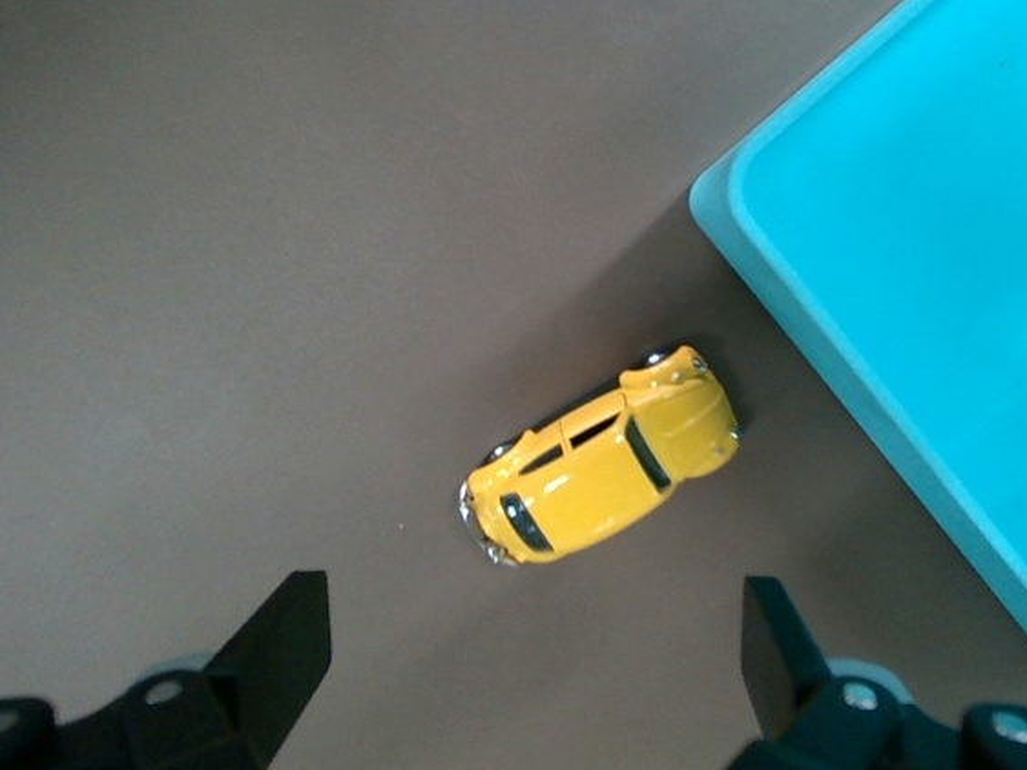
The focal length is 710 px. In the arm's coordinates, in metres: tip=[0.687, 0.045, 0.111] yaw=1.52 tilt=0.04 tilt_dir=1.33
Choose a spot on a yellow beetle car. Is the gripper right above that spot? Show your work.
Yellow beetle car: pixel (580, 477)
Where the gripper would land: (545, 476)
Gap right in the image ≈ 0.013 m
Gap up in the image ≈ 0.000 m
Image right, in the arm's axes = (cos(yaw), sin(yaw)) = (cos(1.52), sin(1.52)) = (0.051, 0.999)
Image up, in the arm's axes = (-sin(yaw), cos(yaw)) = (-0.999, 0.051)
Move = gap right · image right + gap up · image up = 0.013 · (0.051, 0.999) + 0.000 · (-0.999, 0.051) = (0.001, 0.013) m
Target = tip + move = (0.687, 0.045) + (0.001, 0.013) = (0.688, 0.058) m
Length of the move = √(0.001² + 0.013²) = 0.013 m
Lined up (within 0.02 m)? 0.013 < 0.02, so yes
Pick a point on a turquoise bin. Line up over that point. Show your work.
Turquoise bin: pixel (945, 214)
Where the gripper would land: (545, 476)
Gap right in the image ≈ 0.158 m
Gap up in the image ≈ 0.091 m
Image right, in the arm's axes = (cos(yaw), sin(yaw)) = (cos(1.52), sin(1.52)) = (0.051, 0.999)
Image up, in the arm's axes = (-sin(yaw), cos(yaw)) = (-0.999, 0.051)
Move = gap right · image right + gap up · image up = 0.158 · (0.051, 0.999) + 0.091 · (-0.999, 0.051) = (-0.083, 0.162) m
Target = tip + move = (0.687, 0.045) + (-0.083, 0.162) = (0.604, 0.207) m
Length of the move = √((-0.083)² + 0.162²) = 0.182 m
Lined up before moving (within 0.02 m)? 0.182 ≥ 0.02, so no
